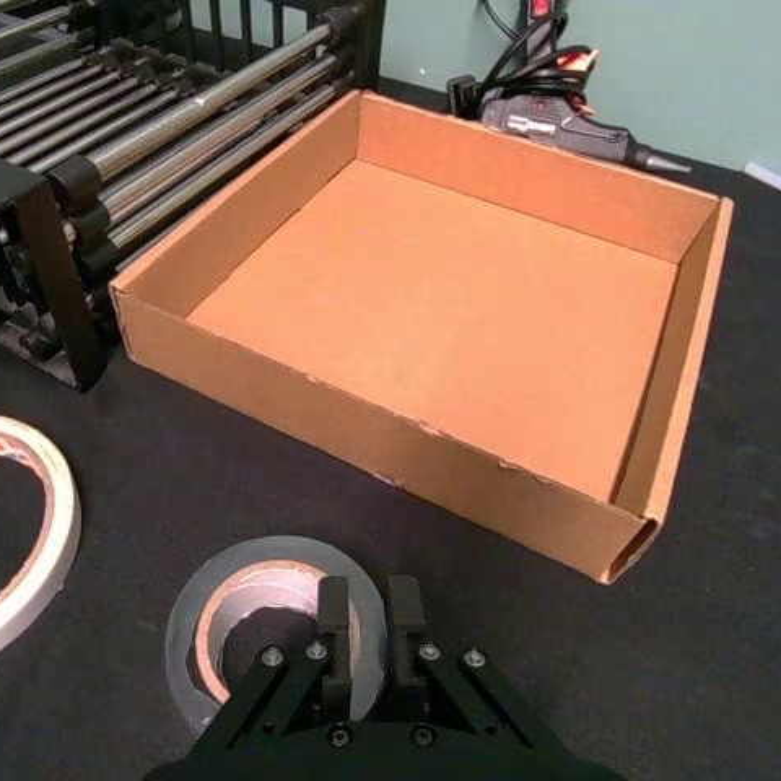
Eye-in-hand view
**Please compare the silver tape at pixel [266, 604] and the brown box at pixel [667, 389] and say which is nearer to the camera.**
The silver tape.

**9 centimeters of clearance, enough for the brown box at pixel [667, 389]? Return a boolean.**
False

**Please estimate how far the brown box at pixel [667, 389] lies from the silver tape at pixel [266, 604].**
0.160 meters.

